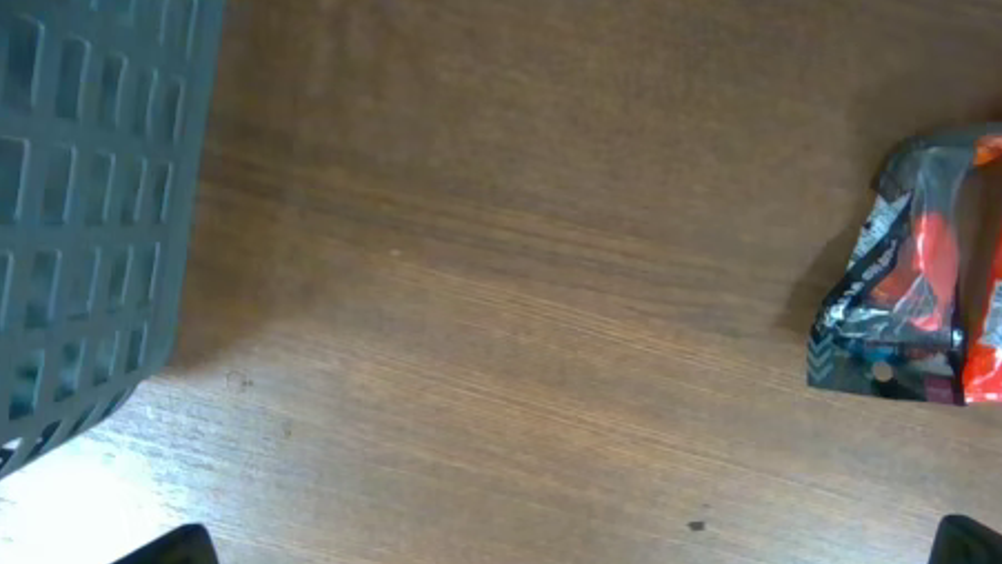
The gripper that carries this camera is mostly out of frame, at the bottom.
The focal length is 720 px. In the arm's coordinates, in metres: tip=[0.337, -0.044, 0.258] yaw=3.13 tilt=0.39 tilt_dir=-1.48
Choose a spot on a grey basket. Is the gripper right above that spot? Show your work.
Grey basket: pixel (47, 3)
Spot straight below the gripper: (600, 339)
Gap right in the picture ≈ -0.173 m
Gap up in the picture ≈ 0.119 m
Picture right, in the arm's axes = (cos(yaw), sin(yaw)) = (cos(3.13), sin(3.13)) = (-1.000, 0.012)
Picture up, in the arm's axes = (-sin(yaw), cos(yaw)) = (-0.012, -1.000)
Move = gap right × picture right + gap up × picture up = -0.173 × (-1.000, 0.012) + 0.119 × (-0.012, -1.000) = (0.172, -0.121) m
Target = tip + move = (0.337, -0.044) + (0.172, -0.121) = (0.509, -0.165) m
Distance to move = √(0.172² + (-0.121)²) = 0.210 m
Lined up (within 0.02 m)? 0.210 ≥ 0.02, so no
